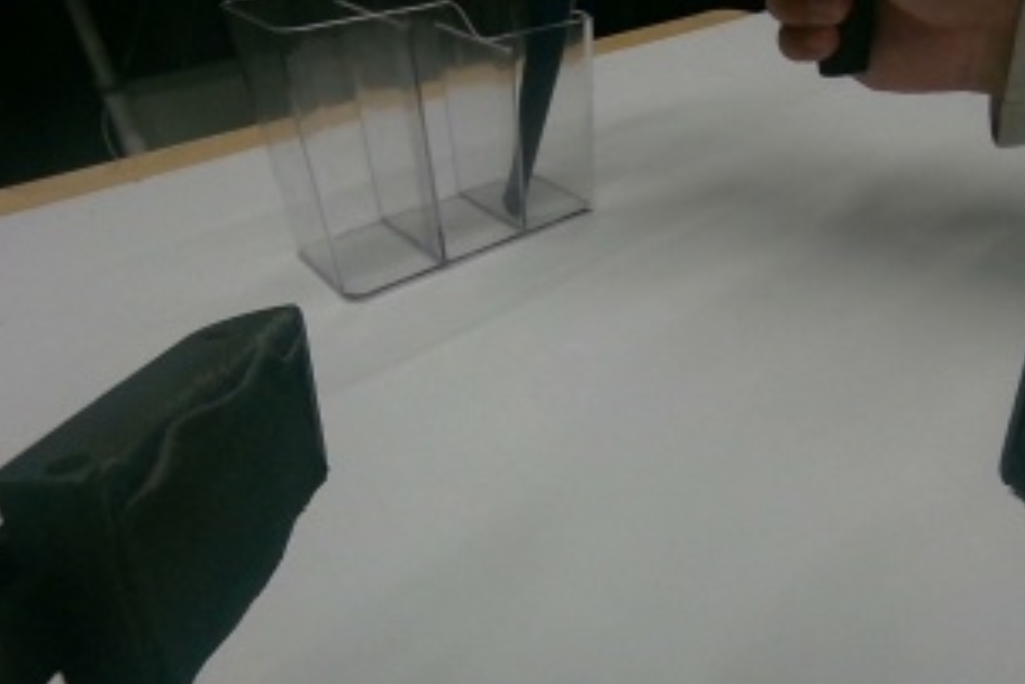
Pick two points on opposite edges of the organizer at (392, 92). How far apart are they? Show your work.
Real size ≈ 13.0 cm
Edges: (275, 155), (588, 59)
Apparent size = sqrt((588 - 275)^2 + (155 - 59)^2) = 327 px
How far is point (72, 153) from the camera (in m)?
1.580
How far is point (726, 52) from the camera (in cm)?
57.7
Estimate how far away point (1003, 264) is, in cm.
31.2
